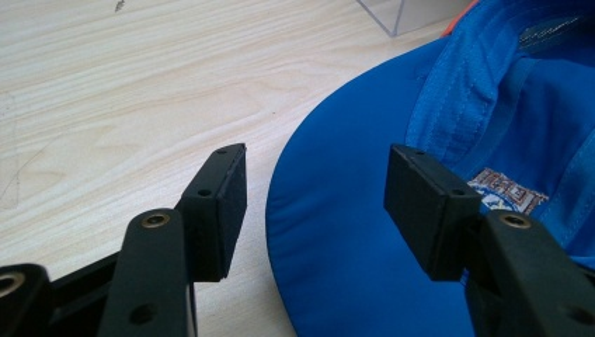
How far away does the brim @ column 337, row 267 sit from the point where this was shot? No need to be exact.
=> 0.13 m
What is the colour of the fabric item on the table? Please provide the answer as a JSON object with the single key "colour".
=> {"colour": "blue"}
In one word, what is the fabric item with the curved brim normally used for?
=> Headwear
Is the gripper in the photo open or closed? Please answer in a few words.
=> The gripper is open.
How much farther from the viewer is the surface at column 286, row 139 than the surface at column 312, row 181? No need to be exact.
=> 0.04 m
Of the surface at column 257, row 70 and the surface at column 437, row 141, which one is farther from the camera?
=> the surface at column 257, row 70
